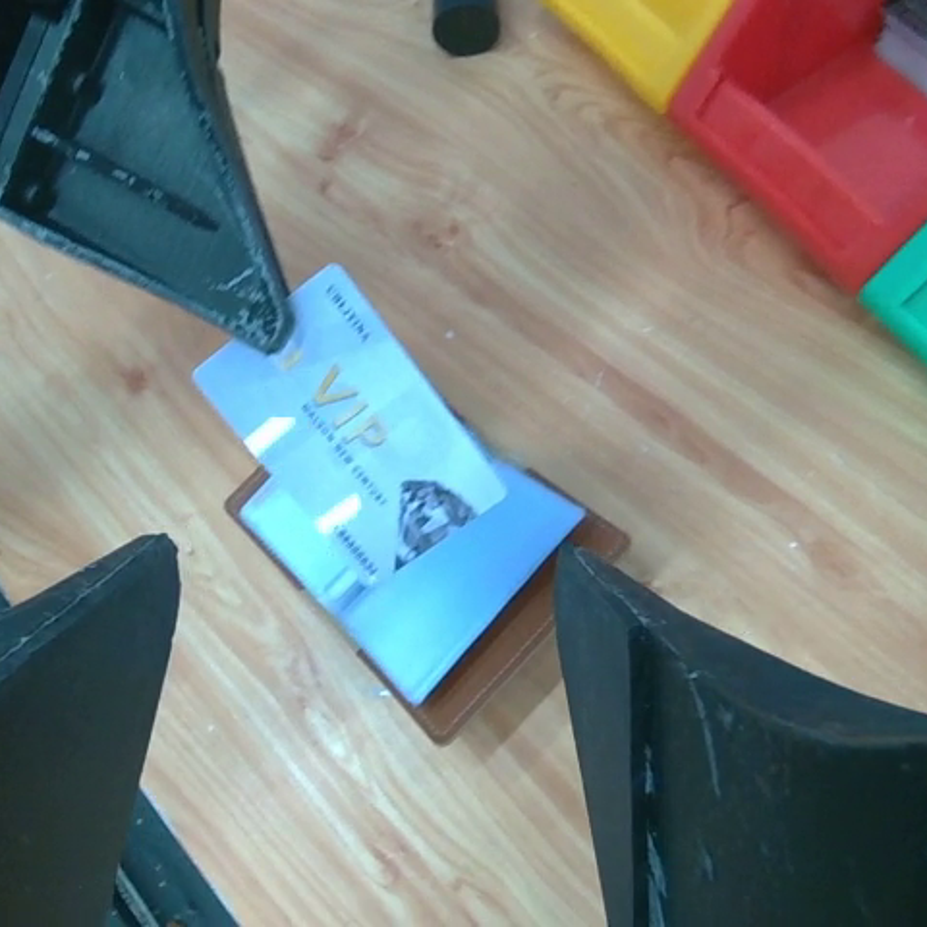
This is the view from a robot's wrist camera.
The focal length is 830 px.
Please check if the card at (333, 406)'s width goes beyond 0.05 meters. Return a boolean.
true
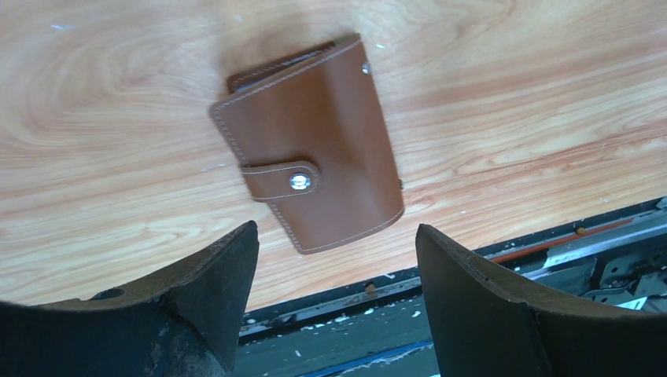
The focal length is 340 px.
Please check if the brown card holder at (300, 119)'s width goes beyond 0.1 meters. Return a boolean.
false
